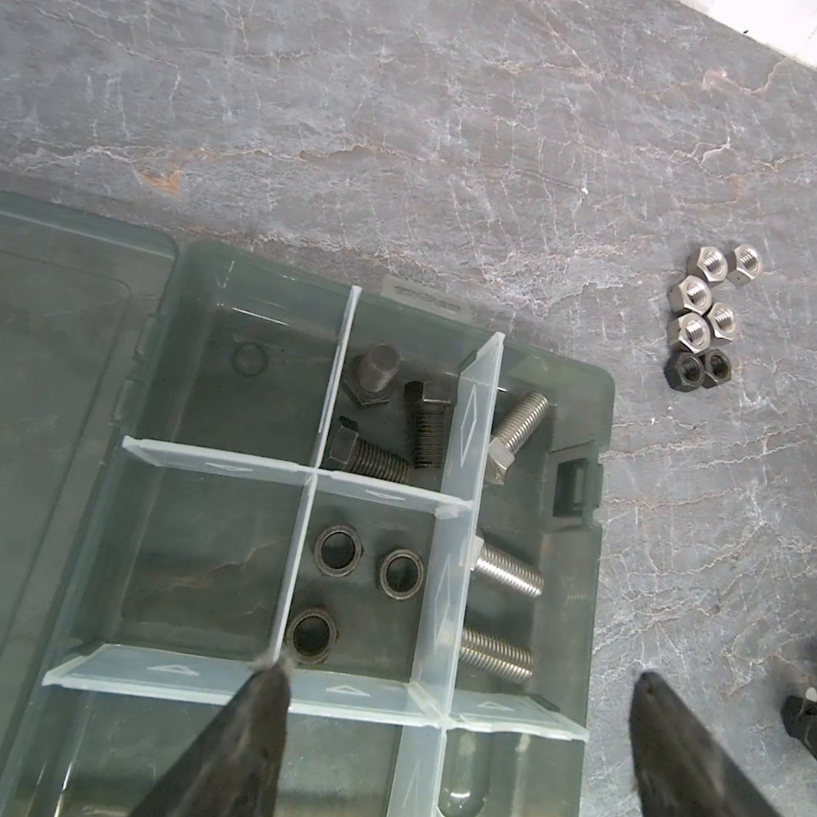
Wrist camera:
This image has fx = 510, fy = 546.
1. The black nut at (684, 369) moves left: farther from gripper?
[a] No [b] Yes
a
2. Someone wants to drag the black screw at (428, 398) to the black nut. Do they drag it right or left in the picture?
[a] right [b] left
a
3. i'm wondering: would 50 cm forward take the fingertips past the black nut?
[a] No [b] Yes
b
